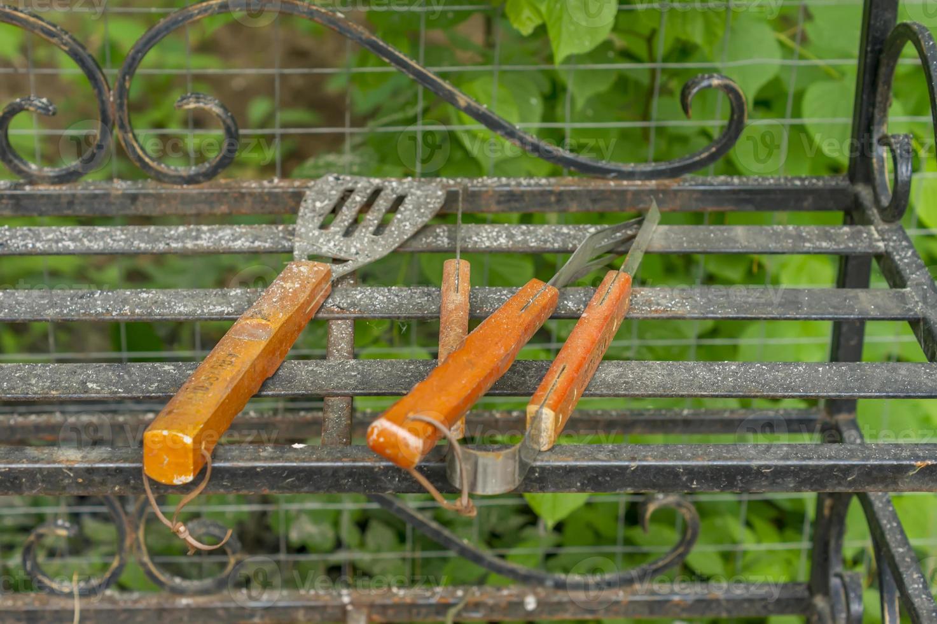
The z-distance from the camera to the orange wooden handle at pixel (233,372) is 105.6cm.
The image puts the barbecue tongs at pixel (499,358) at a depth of 104.8cm.
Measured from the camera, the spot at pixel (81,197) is 142.2cm away.
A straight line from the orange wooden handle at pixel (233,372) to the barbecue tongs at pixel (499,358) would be 18.0cm long.
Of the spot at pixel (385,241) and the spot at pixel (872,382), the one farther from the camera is the spot at pixel (385,241).
